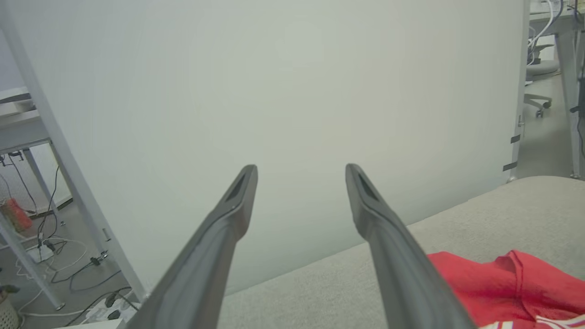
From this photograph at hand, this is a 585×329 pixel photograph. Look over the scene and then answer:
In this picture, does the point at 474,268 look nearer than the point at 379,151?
Yes

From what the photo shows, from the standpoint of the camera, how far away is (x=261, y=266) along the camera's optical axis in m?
0.60

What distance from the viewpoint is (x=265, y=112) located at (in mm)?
497

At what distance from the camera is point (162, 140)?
1.546 feet

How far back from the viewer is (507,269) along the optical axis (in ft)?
0.86

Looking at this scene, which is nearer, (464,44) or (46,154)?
(464,44)

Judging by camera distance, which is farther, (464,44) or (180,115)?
(464,44)

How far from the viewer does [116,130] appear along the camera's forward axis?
1.472ft

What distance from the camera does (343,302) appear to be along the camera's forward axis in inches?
12.10

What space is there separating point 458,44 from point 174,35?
2.175ft

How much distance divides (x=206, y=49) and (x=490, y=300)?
591mm

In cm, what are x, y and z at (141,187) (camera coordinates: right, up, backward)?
(-33.5, -6.8, -49.0)

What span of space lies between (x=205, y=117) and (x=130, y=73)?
0.16 metres

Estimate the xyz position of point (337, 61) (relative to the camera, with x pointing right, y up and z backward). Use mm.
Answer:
(102, 215, -498)

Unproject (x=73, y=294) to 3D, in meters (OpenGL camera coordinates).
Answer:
(-1.018, -0.641, -0.972)

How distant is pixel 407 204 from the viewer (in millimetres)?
650

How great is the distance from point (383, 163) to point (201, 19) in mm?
534

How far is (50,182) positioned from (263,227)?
271.6cm

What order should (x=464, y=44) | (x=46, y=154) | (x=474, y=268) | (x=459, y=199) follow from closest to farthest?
(x=474, y=268) < (x=464, y=44) < (x=459, y=199) < (x=46, y=154)

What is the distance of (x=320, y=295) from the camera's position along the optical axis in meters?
0.33

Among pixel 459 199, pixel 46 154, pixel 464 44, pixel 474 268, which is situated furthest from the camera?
pixel 46 154

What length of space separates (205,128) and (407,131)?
50.3 cm

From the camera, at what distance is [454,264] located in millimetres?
283
